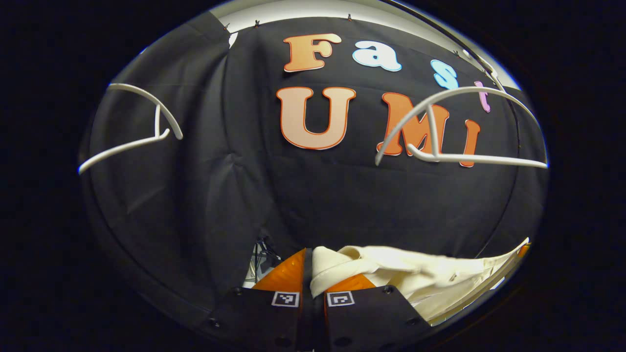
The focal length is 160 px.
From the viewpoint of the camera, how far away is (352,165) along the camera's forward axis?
2.211ft

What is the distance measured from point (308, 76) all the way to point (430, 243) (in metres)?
1.342

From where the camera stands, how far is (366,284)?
85 millimetres

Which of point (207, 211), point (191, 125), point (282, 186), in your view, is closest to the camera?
point (191, 125)

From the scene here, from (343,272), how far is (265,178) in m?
0.742

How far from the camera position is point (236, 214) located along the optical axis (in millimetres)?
683

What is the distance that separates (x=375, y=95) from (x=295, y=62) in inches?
15.62

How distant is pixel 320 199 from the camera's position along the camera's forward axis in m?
0.787

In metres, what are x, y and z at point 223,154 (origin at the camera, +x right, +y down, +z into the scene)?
(-0.395, -0.119, 0.612)

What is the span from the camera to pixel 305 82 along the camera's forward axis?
55.5 cm

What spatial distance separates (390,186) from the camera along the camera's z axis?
0.676 meters

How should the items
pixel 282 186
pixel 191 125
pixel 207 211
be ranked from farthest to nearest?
1. pixel 282 186
2. pixel 207 211
3. pixel 191 125

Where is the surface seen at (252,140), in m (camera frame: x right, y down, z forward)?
(-0.284, -0.206, 0.686)

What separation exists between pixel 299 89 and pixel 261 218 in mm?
764

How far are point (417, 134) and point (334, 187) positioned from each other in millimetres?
485

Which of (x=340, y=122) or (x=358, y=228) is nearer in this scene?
(x=340, y=122)

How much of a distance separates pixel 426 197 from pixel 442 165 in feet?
0.678

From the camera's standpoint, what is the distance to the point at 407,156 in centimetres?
59.9

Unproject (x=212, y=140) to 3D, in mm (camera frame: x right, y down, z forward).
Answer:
(-426, -182, 549)

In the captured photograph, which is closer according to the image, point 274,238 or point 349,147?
point 349,147

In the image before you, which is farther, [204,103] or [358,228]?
[358,228]

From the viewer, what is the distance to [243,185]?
706mm

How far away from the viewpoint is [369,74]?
490 mm
